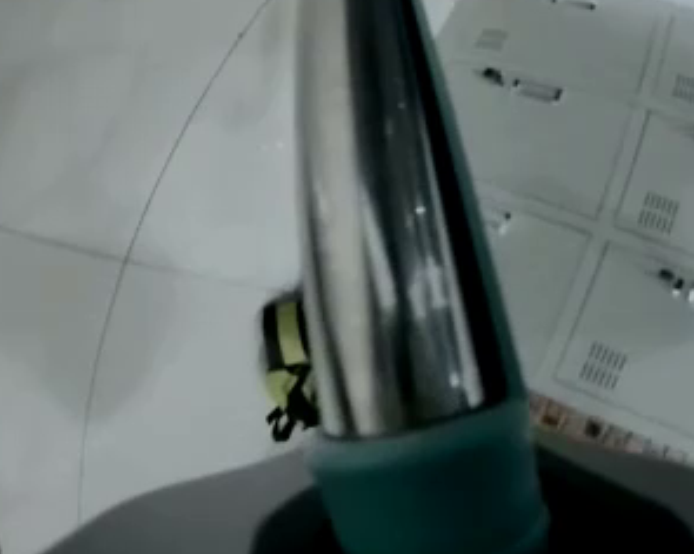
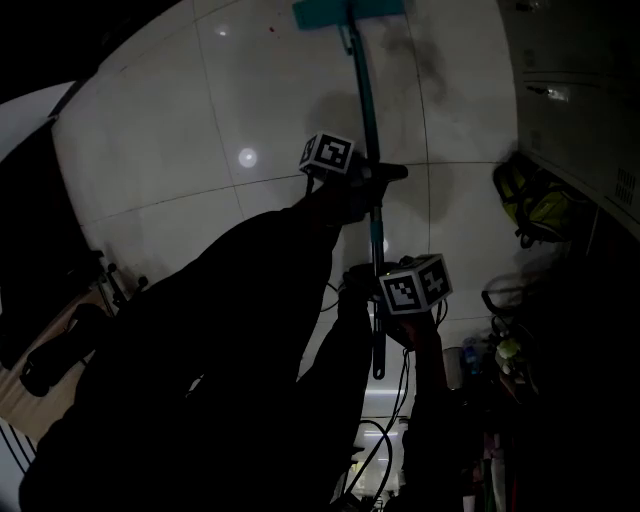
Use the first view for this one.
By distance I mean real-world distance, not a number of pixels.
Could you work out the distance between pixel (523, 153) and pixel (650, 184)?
about 24.0cm
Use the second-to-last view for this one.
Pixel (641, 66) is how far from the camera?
about 46.5cm
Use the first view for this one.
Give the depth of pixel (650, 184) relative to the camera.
about 44.4cm
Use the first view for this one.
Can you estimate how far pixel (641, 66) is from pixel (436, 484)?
about 81.2cm
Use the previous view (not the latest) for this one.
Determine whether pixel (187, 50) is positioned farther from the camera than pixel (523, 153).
nope
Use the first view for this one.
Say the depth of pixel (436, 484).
about 6.1cm
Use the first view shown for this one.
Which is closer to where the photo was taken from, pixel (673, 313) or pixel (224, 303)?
pixel (673, 313)
